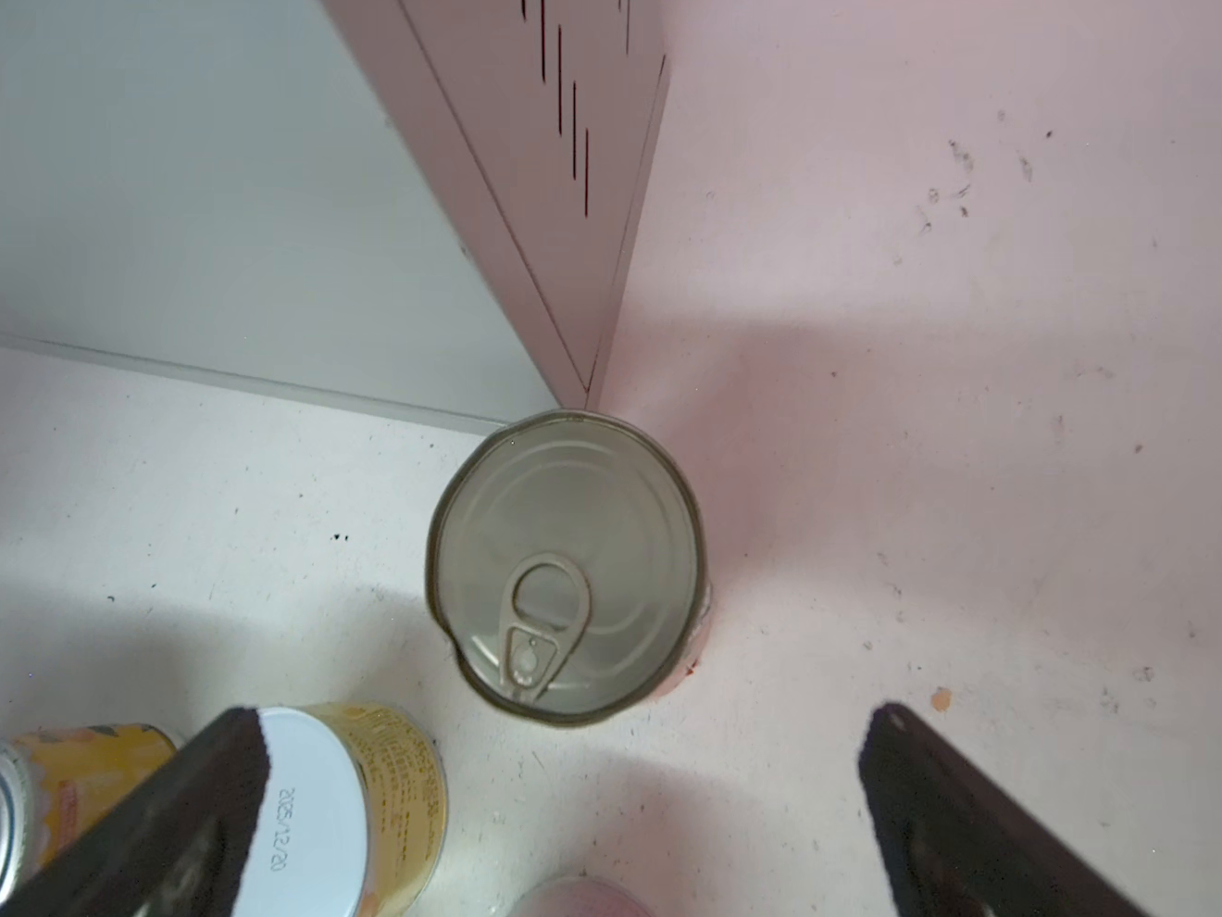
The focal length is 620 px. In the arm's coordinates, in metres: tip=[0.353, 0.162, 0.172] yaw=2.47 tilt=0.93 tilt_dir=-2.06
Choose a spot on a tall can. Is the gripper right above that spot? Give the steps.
Tall can: at (590, 906)
Where the gripper would land: (615, 727)
Gap right in the picture ≈ -0.022 m
Gap up in the picture ≈ -0.049 m
Picture right, in the arm's axes = (cos(yaw), sin(yaw)) = (cos(2.47), sin(2.47)) = (-0.783, 0.622)
Picture up, in the arm's axes = (-sin(yaw), cos(yaw)) = (-0.622, -0.783)
Move = gap right × picture right + gap up × picture up = -0.022 × (-0.783, 0.622) + (-0.049) × (-0.622, -0.783) = (0.048, 0.025) m
New position = tip + move = (0.353, 0.162) + (0.048, 0.025) = (0.401, 0.187) m
Length of the move = √(0.048² + 0.025²) = 0.054 m
Lined up (within 0.02 m)? 0.054 ≥ 0.02, so no
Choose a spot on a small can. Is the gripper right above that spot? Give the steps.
Small can: at (565, 543)
Where the gripper would land: (615, 727)
Gap right in the picture ≈ -0.011 m
Gap up in the picture ≈ 0.041 m
Picture right, in the arm's axes = (cos(yaw), sin(yaw)) = (cos(2.47), sin(2.47)) = (-0.783, 0.622)
Picture up, in the arm's axes = (-sin(yaw), cos(yaw)) = (-0.622, -0.783)
Move = gap right × picture right + gap up × picture up = -0.011 × (-0.783, 0.622) + 0.041 × (-0.622, -0.783) = (-0.017, -0.039) m
New position = tip + move = (0.353, 0.162) + (-0.017, -0.039) = (0.336, 0.123) m
Length of the move = √((-0.017)² + (-0.039)²) = 0.043 m
Lined up (within 0.02 m)? 0.043 ≥ 0.02, so no
